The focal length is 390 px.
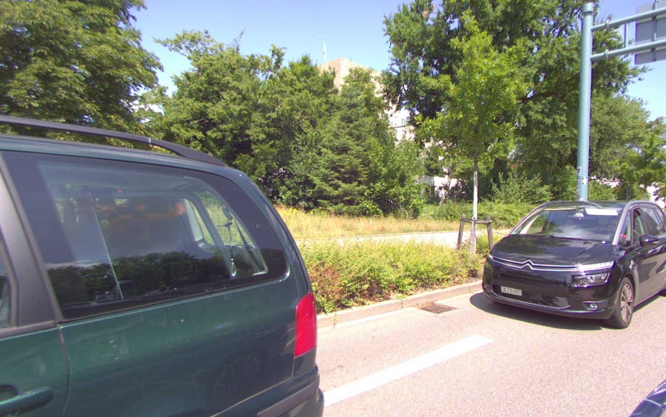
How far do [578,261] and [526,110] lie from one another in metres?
21.3

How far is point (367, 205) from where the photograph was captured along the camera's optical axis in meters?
19.3

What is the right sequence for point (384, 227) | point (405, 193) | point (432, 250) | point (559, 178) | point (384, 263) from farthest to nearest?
1. point (559, 178)
2. point (405, 193)
3. point (384, 227)
4. point (432, 250)
5. point (384, 263)

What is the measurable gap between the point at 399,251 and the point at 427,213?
16019 millimetres

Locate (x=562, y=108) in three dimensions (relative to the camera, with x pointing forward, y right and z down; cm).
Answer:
(2347, 1396, -583)

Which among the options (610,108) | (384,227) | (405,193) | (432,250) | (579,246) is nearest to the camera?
(579,246)

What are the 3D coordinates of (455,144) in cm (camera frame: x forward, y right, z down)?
(892, 282, -142)

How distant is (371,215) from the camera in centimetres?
1951

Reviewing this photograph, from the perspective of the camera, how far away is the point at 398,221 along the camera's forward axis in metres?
17.5

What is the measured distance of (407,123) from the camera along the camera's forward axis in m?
9.11

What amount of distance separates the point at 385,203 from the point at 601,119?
23858 mm

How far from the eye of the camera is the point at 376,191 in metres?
19.3

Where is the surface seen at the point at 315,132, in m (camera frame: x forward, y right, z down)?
(24.10, -1.06, -4.50)

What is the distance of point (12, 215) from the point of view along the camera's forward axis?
4.08 feet

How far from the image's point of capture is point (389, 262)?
6806 mm

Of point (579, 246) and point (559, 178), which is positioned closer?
point (579, 246)

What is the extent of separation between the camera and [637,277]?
205 inches

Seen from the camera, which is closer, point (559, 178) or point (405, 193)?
point (405, 193)

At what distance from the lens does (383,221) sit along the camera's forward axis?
1681 cm

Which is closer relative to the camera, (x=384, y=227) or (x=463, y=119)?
(x=463, y=119)

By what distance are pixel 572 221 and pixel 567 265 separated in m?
2.30

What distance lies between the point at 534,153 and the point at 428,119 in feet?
110

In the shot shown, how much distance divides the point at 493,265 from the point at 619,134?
3914 centimetres
